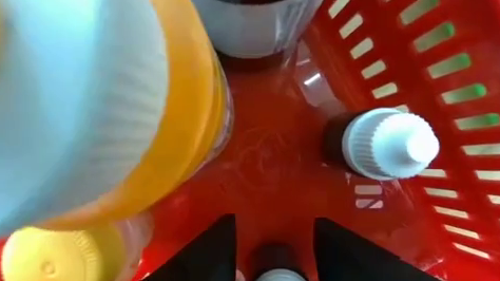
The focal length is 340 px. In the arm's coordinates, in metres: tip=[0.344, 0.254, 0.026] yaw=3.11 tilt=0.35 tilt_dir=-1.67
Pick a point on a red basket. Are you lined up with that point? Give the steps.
Red basket: at (477, 220)
Spot straight below the gripper: (273, 226)
Gap right in the picture ≈ 0.055 m
Gap up in the picture ≈ 0.005 m
Picture right, in the arm's axes = (cos(yaw), sin(yaw)) = (cos(3.11), sin(3.11)) = (-1.000, 0.032)
Picture up, in the arm's axes = (-sin(yaw), cos(yaw)) = (-0.032, -1.000)
Move = gap right * picture right + gap up * picture up = 0.055 * (-1.000, 0.032) + 0.005 * (-0.032, -1.000) = (-0.055, -0.003) m
Goal = tip + move = (0.344, 0.254) + (-0.055, -0.003) = (0.289, 0.251) m
Distance to move = sqrt((-0.055)^2 + (-0.003)^2) = 0.055 m
Lined up (within 0.02 m)? 0.055 >= 0.02, so no
